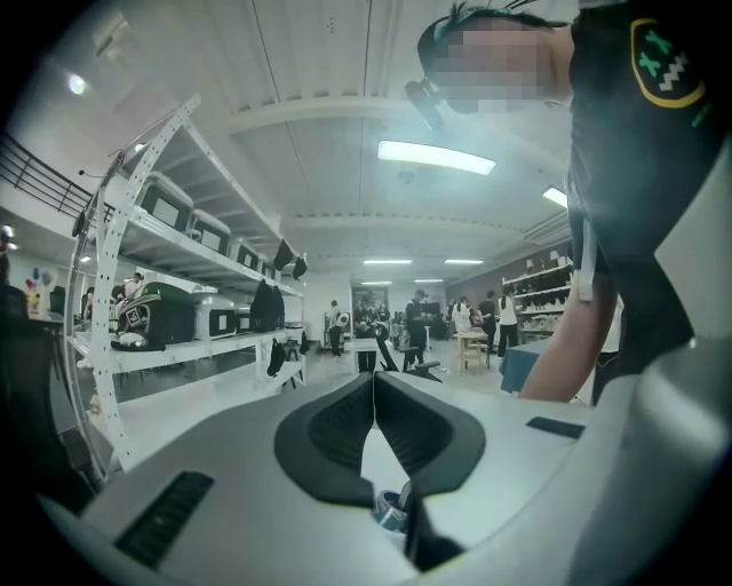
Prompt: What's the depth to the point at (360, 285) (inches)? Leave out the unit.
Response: 193.5

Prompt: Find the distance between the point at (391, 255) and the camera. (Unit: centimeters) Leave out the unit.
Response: 462.4

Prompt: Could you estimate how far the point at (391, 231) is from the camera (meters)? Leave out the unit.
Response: 3.346

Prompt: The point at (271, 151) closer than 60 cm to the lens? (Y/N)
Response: N

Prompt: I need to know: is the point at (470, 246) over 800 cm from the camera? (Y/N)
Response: N

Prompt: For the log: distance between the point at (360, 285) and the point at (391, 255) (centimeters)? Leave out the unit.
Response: 120.7

